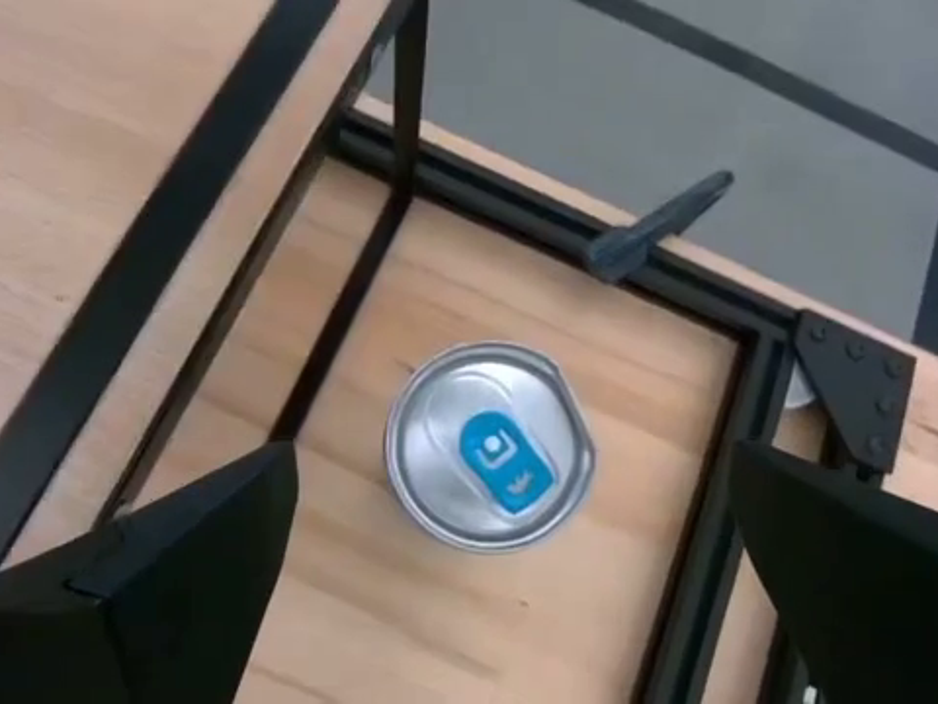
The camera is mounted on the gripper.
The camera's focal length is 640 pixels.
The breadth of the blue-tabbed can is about 2.0 inches.
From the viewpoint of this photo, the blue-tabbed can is 6.2 inches away.
